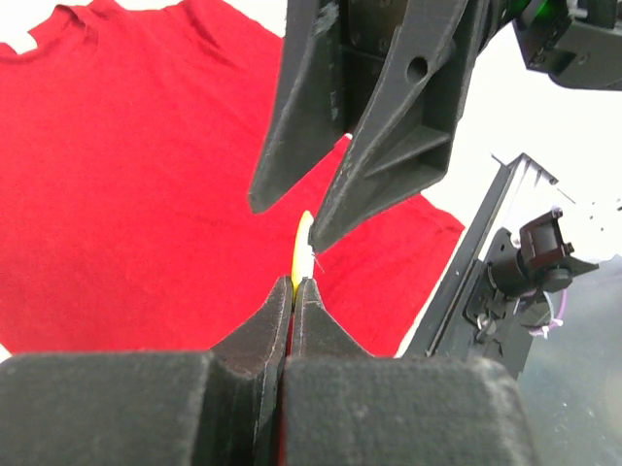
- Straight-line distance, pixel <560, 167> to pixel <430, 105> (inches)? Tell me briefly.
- The segment joining pixel <560, 167> and pixel <430, 105> has a length of 28.1 inches.
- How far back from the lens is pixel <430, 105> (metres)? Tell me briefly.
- The range from the camera to pixel <430, 105> is 0.170 metres.
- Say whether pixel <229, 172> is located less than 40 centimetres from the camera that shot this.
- No.
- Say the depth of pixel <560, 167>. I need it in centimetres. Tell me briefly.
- Along the camera's viewing axis, pixel <560, 167> is 73.4 centimetres out.
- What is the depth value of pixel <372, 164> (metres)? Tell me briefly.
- Pixel <372, 164> has a depth from the camera of 0.162 metres.
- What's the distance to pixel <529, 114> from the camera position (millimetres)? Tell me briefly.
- From where the picture was taken, pixel <529, 114> is about 696 millimetres away.
